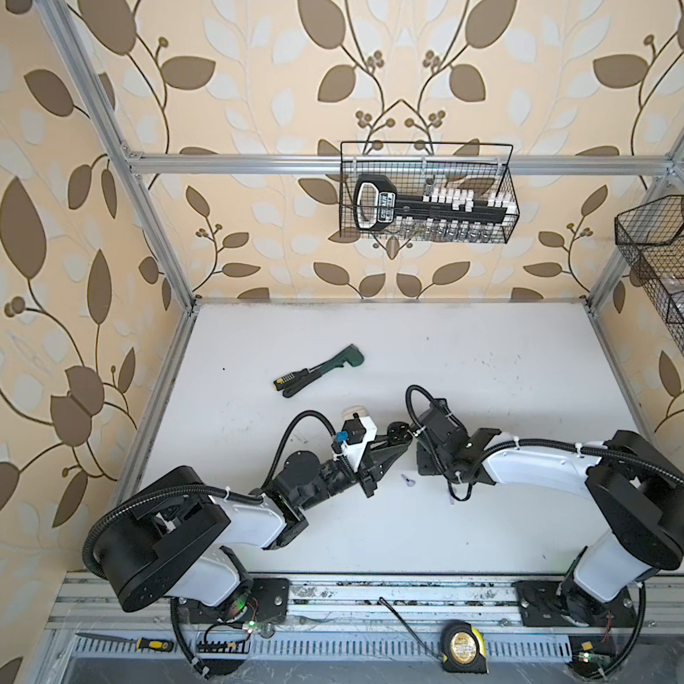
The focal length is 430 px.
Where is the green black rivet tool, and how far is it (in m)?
(351, 356), 1.087 m
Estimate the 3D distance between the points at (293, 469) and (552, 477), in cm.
35.9
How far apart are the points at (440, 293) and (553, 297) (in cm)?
33.5
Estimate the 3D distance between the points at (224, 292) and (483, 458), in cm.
91.5
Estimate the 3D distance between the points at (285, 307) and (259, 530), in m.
0.732
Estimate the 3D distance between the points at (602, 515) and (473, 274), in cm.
80.5
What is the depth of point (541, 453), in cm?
56.5
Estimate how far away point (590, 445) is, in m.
0.516
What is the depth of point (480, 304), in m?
1.229
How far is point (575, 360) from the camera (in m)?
1.097
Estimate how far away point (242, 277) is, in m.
1.202
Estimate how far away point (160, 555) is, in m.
0.439
